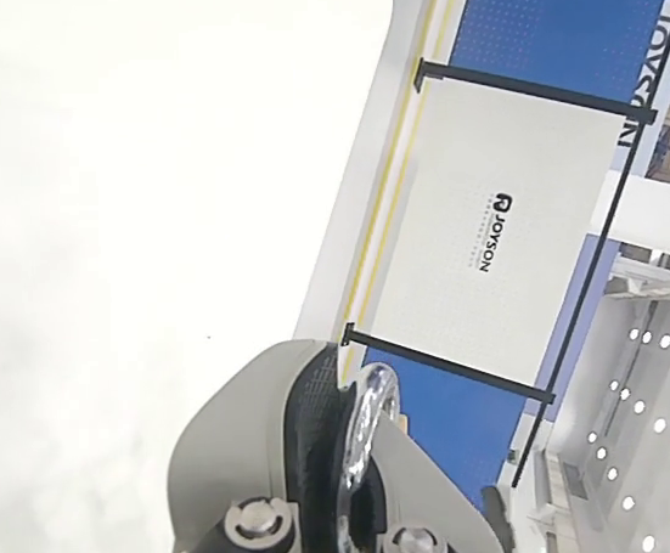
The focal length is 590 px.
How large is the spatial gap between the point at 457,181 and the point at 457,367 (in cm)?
96.7

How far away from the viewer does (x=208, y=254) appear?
16.49 inches

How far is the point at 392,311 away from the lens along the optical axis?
3.28 metres

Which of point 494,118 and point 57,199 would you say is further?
point 494,118

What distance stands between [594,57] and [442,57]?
0.72 m

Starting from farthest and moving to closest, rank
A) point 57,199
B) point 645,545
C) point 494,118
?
point 645,545 → point 494,118 → point 57,199

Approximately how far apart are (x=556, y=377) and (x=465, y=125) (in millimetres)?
1364

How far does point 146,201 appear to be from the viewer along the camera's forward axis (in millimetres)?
338

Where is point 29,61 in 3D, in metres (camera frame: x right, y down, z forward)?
(-0.120, -0.083, 0.247)

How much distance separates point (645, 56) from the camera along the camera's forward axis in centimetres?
281.9

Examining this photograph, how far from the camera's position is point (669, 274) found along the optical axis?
1074.0 cm

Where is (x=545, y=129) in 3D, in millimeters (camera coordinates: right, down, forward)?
(1018, -702, 2970)

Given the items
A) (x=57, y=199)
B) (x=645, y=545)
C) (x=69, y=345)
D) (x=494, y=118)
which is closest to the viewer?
(x=57, y=199)

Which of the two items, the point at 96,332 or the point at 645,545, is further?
the point at 645,545

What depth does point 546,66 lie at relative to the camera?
2965mm

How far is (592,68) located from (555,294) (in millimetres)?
1055

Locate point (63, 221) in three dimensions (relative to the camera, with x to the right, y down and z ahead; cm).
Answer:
(-12.8, -2.5, 28.6)

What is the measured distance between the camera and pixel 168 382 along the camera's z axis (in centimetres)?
42.0

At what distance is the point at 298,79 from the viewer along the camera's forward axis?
464 millimetres

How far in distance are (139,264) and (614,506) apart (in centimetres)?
1236.3

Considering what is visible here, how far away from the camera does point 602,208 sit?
305.4 cm

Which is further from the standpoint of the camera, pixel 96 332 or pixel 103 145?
pixel 96 332

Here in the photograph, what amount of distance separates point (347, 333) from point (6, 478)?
10.105ft
